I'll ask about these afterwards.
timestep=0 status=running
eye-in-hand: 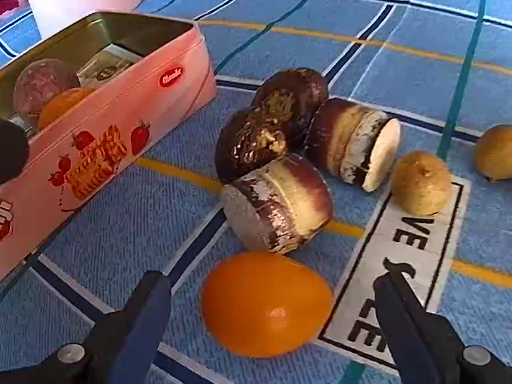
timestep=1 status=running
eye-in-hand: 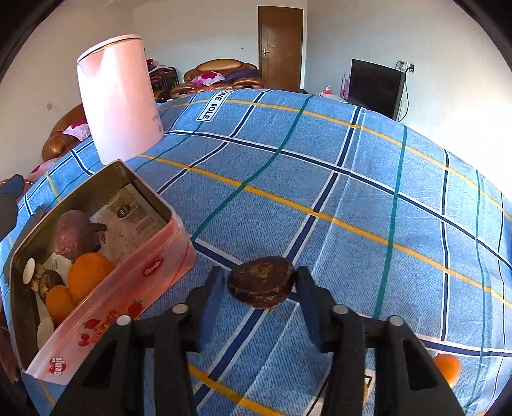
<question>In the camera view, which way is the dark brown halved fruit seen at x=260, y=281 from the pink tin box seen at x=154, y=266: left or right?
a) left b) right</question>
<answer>b</answer>
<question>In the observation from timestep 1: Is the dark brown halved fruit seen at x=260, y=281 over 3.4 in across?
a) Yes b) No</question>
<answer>b</answer>
